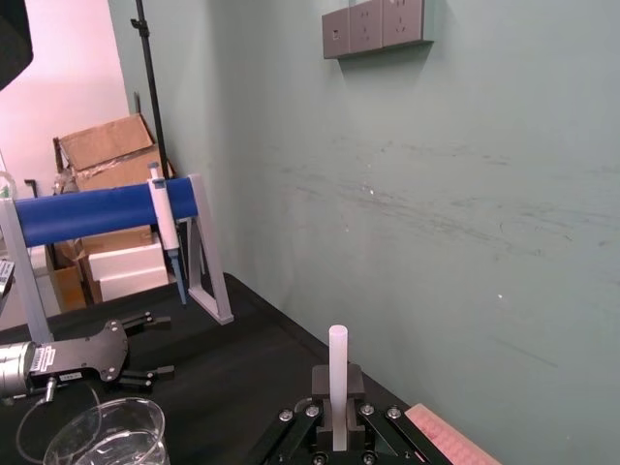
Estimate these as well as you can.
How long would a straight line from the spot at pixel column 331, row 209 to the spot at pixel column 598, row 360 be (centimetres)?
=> 63.3 cm
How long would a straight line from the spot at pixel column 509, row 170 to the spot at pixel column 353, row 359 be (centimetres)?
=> 69.5 cm
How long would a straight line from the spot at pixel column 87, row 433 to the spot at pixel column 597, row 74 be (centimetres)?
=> 71.6 cm
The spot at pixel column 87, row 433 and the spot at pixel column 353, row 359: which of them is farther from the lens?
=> the spot at pixel column 353, row 359
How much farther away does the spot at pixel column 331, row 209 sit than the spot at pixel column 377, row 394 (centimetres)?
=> 46.2 cm
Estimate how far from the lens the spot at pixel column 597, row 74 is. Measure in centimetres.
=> 48.9 cm
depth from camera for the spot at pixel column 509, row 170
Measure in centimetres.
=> 60.9 cm
